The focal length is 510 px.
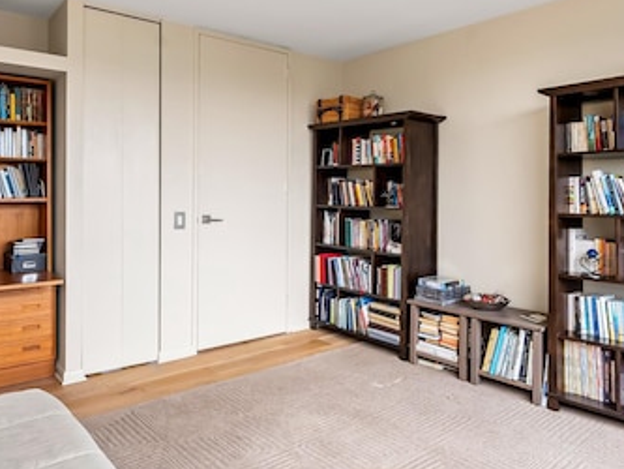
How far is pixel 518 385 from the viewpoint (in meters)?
3.11

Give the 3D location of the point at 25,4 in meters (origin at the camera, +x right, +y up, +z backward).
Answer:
(-1.90, 1.53, -3.62)

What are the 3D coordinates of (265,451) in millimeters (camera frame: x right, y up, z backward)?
(-215, -1040, -2460)

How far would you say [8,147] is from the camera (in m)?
3.62

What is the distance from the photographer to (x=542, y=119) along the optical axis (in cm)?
333

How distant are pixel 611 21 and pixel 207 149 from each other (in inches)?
115

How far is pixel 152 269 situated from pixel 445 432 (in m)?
2.36

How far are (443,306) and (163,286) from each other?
2.06m

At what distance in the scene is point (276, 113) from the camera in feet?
14.8

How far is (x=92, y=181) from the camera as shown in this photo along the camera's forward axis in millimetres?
3576

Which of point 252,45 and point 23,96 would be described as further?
point 252,45

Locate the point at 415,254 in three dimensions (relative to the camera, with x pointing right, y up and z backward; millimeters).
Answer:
(813, -157, -3930)

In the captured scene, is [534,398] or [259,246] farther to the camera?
[259,246]

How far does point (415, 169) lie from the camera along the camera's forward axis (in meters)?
3.90

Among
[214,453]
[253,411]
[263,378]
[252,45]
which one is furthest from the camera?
[252,45]

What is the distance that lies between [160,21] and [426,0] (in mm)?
1905

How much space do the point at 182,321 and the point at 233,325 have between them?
0.46 m

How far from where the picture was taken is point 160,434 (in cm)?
267

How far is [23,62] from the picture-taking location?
334cm

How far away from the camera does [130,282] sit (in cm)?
376

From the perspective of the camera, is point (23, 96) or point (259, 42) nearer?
point (23, 96)

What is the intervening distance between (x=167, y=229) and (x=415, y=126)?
6.63 ft

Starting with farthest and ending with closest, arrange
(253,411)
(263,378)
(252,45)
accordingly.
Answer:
(252,45) → (263,378) → (253,411)
